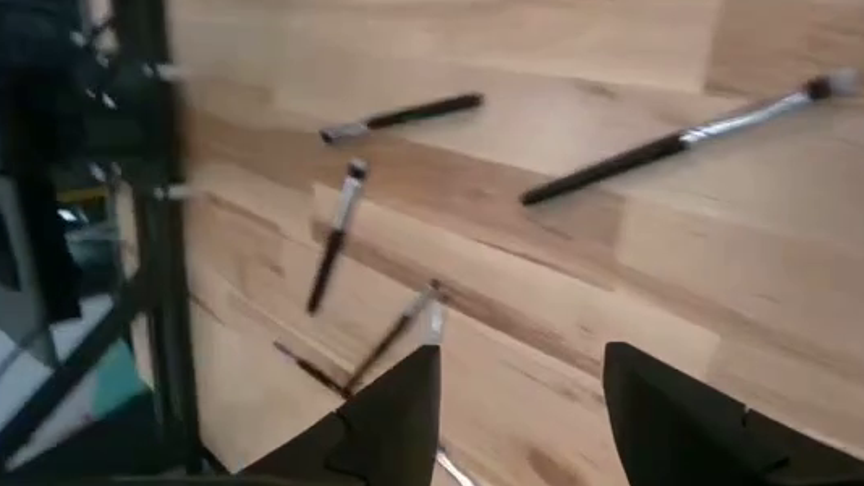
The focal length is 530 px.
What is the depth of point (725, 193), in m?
0.197
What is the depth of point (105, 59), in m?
0.467
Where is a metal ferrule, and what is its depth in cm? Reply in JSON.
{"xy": [764, 110], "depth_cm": 18.3}
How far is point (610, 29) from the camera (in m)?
0.213
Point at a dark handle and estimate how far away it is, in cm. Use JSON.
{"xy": [662, 148], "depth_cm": 20.4}
